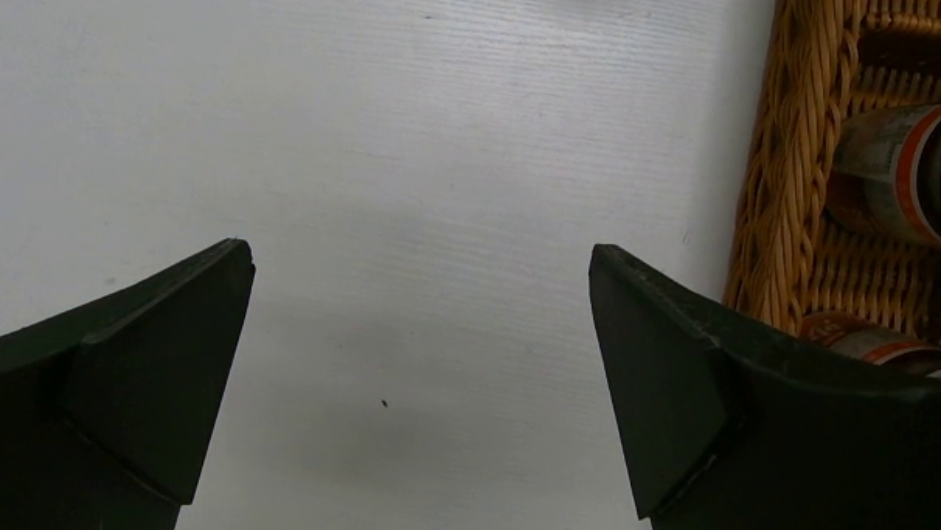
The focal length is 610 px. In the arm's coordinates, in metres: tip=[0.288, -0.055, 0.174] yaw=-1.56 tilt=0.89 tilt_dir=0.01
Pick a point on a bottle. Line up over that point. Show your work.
Bottle: at (887, 188)
Where the gripper would land: (432, 221)
Gap right in the picture ~ 0.187 m
Gap up in the picture ~ 0.017 m
Picture right, in the arm's axes = (cos(yaw), sin(yaw)) = (cos(-1.56), sin(-1.56)) = (0.011, -1.000)
Picture up, in the arm's axes = (-sin(yaw), cos(yaw)) = (1.000, 0.011)
Move = gap right * picture right + gap up * picture up = 0.187 * (0.011, -1.000) + 0.017 * (1.000, 0.011) = (0.019, -0.187) m
Target = tip + move = (0.288, -0.055) + (0.019, -0.187) = (0.307, -0.242) m
Distance to move = sqrt(0.019**2 + (-0.187)**2) = 0.188 m
Lined up before the move (within 0.02 m)? 0.188 >= 0.02, so no
